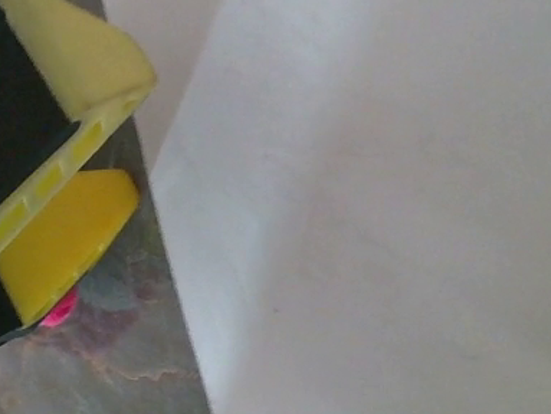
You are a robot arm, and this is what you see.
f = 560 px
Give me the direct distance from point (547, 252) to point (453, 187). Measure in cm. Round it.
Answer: 2 cm.
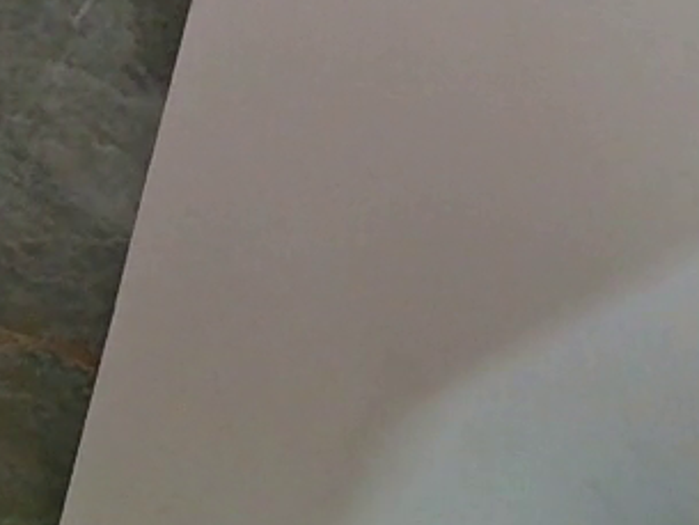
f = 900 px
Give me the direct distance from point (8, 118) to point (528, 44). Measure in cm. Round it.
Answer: 5 cm.
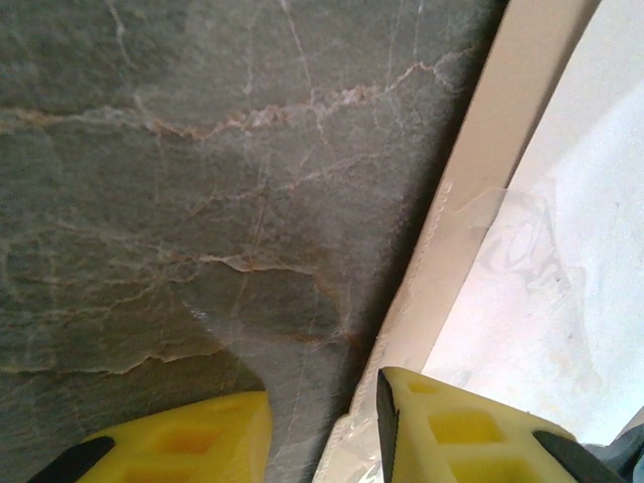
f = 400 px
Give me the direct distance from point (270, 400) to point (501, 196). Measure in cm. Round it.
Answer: 7 cm.
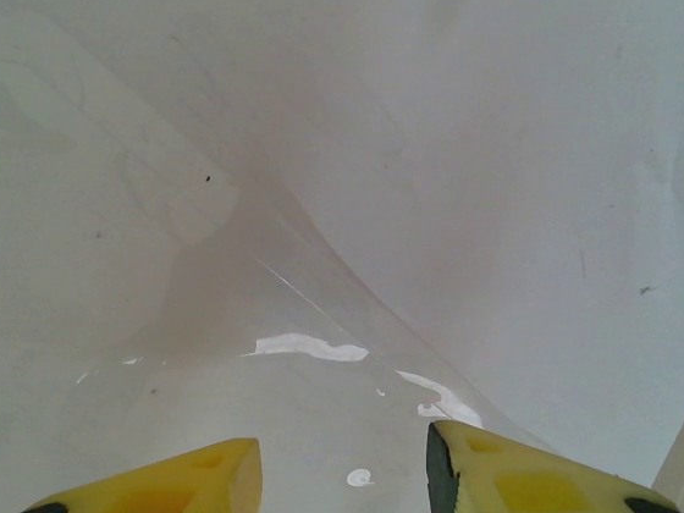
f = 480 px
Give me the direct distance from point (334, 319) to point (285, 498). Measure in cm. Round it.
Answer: 6 cm.
